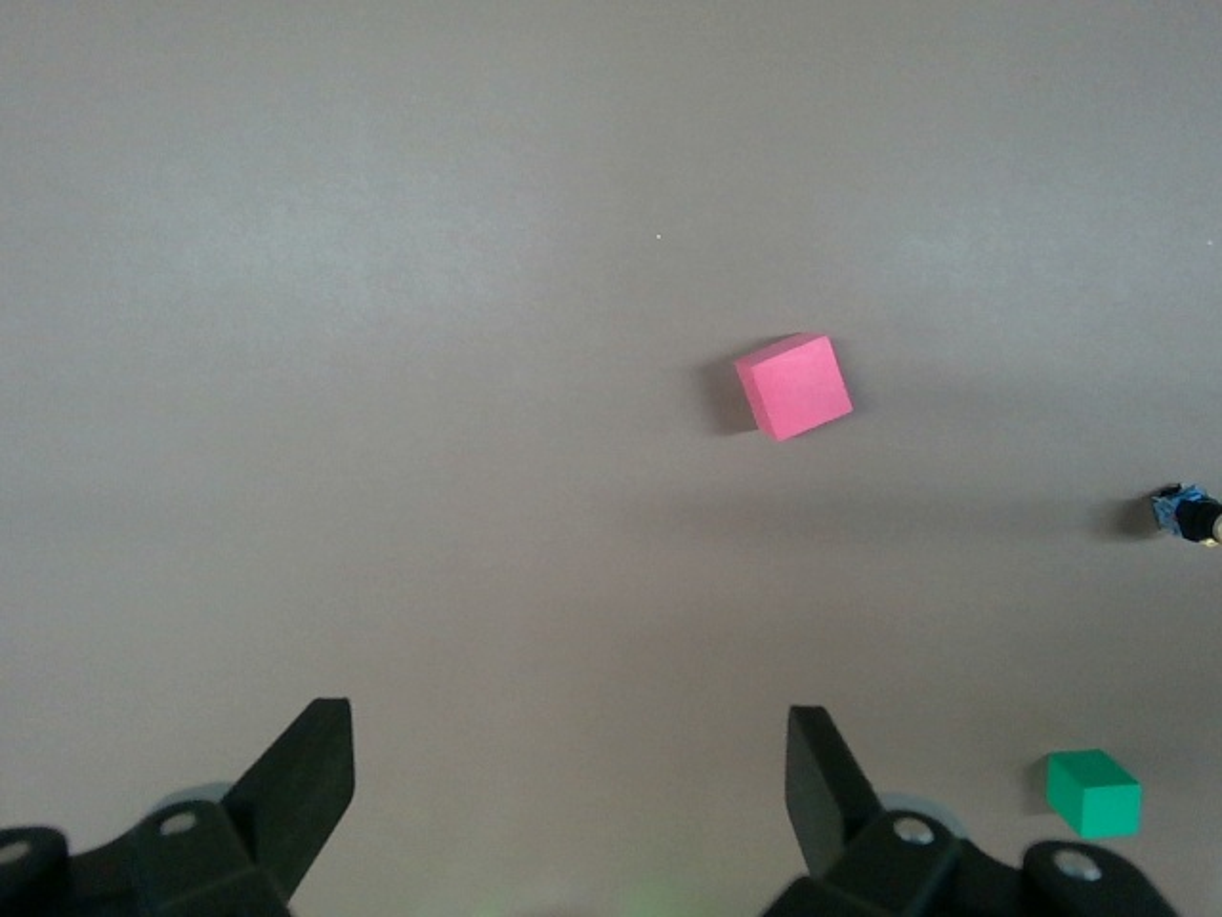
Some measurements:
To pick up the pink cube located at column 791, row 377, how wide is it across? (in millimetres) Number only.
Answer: 66
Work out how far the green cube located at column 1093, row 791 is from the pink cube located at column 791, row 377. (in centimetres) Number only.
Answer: 44.5
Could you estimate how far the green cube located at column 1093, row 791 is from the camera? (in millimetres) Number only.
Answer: 618
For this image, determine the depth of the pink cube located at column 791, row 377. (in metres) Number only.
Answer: 0.529
